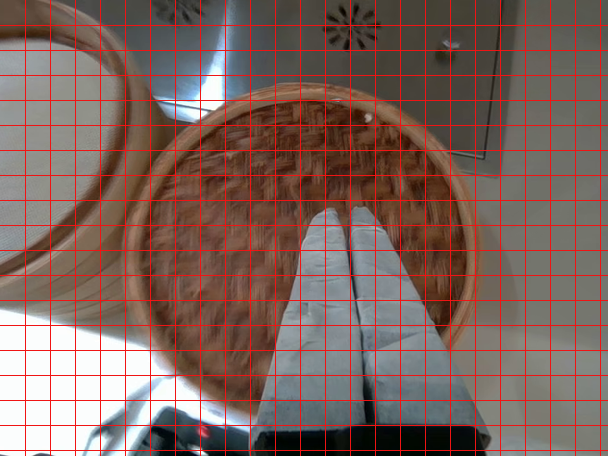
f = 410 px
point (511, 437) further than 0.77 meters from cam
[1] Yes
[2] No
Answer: [2] No
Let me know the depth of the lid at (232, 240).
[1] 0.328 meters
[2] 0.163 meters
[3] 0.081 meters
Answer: [1] 0.328 meters
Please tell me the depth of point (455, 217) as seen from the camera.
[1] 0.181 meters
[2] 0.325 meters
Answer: [2] 0.325 meters
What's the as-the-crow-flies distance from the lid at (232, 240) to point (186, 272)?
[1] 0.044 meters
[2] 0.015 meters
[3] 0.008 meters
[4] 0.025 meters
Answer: [1] 0.044 meters
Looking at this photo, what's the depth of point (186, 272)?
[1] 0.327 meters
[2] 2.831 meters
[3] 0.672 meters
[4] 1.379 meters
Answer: [1] 0.327 meters
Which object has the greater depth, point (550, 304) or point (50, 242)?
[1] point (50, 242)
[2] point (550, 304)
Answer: [2] point (550, 304)
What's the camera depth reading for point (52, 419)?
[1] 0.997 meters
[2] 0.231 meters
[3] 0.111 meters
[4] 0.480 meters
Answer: [4] 0.480 meters
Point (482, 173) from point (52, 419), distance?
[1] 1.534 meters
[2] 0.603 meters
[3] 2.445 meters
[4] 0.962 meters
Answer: [2] 0.603 meters
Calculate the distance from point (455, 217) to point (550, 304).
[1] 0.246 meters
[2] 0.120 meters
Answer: [1] 0.246 meters
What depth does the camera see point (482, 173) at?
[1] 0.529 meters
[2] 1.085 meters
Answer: [1] 0.529 meters
